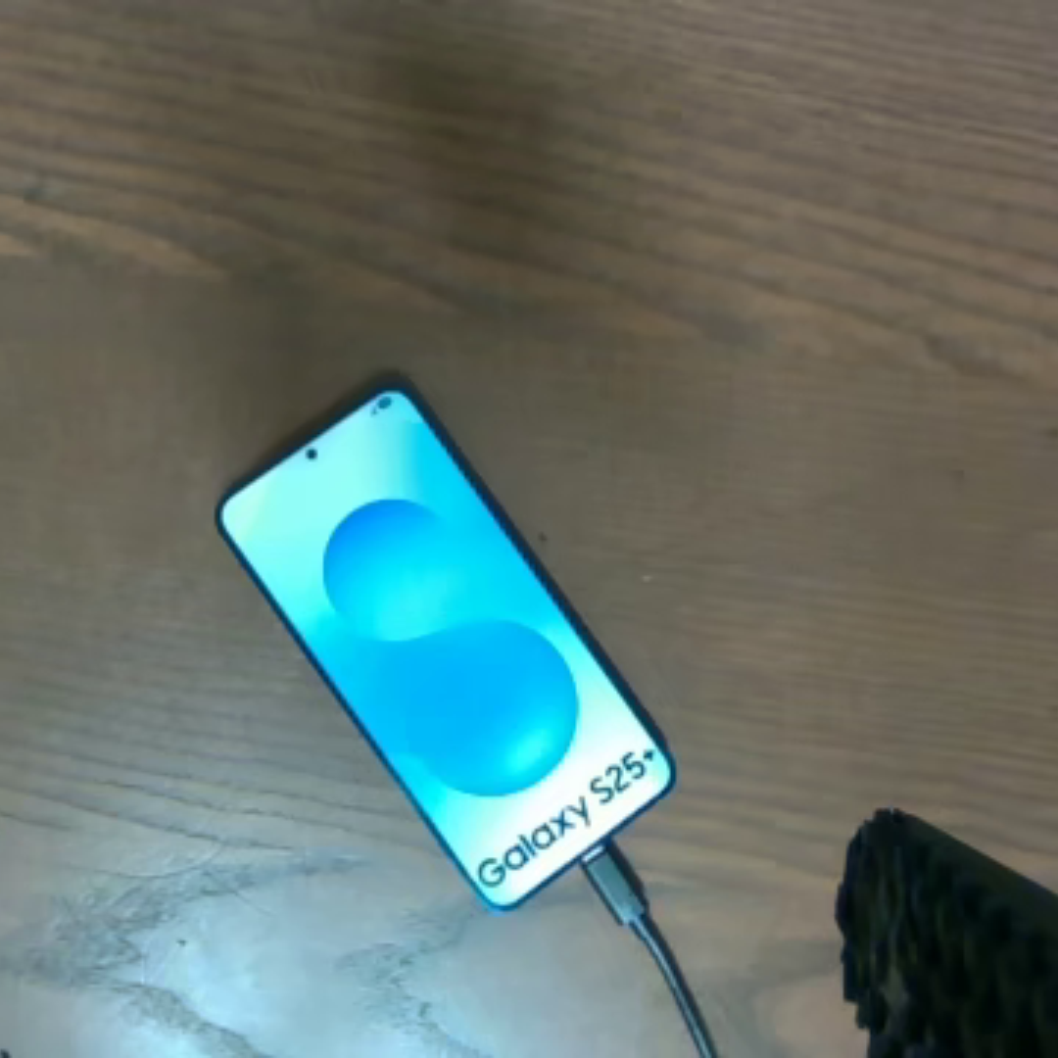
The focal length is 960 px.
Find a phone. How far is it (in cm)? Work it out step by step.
Position in the image: (436, 627)
Edges: (300, 437), (592, 846)
Span in pixels = √((592 − 300)² + (846 − 437)²) = 503 px
Physical span ≈ 15.7 cm
Depth = focal length × physical span / span in pixels = 960 × 15.7 / 503 = 30.0 cm
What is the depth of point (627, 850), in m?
0.306
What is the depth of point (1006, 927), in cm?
7.5
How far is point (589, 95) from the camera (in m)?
0.329
